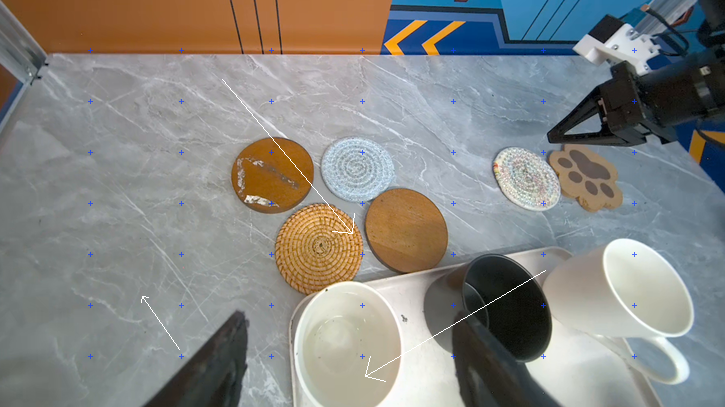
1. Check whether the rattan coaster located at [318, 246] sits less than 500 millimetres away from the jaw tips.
yes
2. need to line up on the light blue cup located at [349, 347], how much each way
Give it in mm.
right: 1 millimetre, down: 199 millimetres
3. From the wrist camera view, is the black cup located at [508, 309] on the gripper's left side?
no
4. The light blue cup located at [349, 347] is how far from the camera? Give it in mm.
290 millimetres
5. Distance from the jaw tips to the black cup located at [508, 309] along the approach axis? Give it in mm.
133 millimetres
